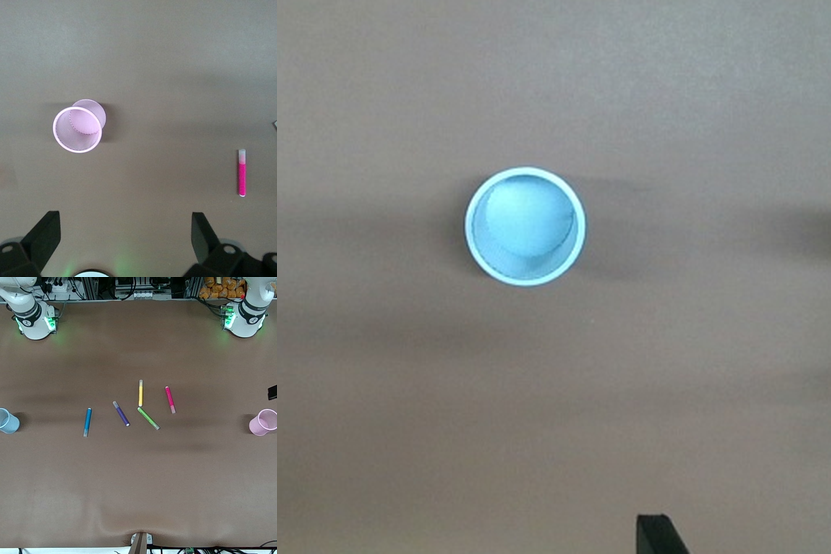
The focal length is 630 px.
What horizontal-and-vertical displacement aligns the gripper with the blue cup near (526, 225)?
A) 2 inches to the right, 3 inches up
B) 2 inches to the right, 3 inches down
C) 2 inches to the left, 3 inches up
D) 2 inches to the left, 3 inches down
A) 2 inches to the right, 3 inches up

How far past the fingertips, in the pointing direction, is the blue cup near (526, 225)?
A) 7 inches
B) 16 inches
B) 16 inches

